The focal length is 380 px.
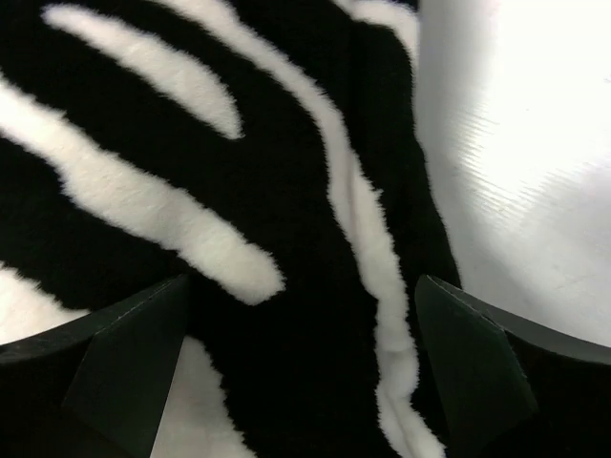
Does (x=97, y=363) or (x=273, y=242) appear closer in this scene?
(x=97, y=363)

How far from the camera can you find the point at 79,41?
5.17 inches

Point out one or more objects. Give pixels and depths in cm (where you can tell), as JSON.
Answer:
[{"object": "fabric", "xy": [286, 191], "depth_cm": 14.2}, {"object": "table", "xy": [516, 191]}]

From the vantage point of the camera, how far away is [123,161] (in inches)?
5.26

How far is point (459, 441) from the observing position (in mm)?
105

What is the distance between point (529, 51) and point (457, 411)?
172 mm

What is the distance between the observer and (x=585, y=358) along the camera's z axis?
63 millimetres

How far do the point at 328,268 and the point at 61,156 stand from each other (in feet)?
0.340

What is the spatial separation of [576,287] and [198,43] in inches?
7.80

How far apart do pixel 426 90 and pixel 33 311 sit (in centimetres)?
20.5

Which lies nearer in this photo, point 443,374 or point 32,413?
point 32,413

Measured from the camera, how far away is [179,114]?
13.7 centimetres

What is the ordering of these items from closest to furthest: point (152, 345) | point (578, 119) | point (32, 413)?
point (32, 413) < point (152, 345) < point (578, 119)

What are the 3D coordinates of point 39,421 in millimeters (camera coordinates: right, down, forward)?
(-47, 35, 67)

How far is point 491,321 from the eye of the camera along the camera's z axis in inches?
3.58

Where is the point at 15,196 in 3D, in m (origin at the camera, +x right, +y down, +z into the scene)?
(-0.099, -0.011, 0.128)

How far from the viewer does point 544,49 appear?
0.179m

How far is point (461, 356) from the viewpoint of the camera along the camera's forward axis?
4.04 inches
